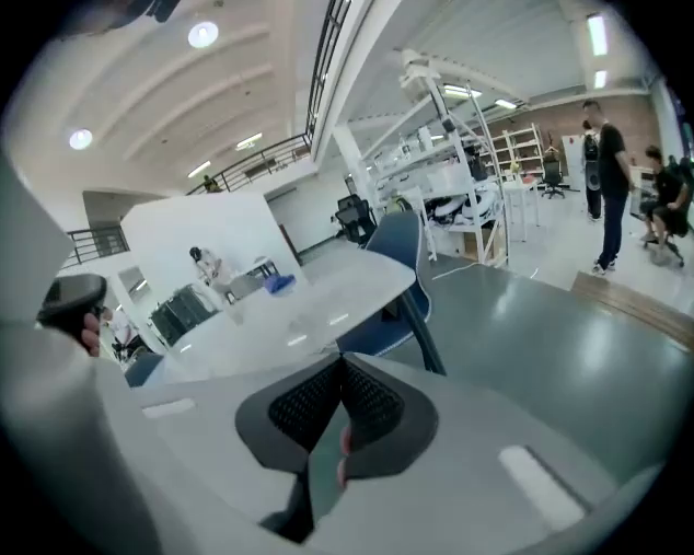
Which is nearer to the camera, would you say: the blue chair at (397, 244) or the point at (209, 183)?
The blue chair at (397, 244)

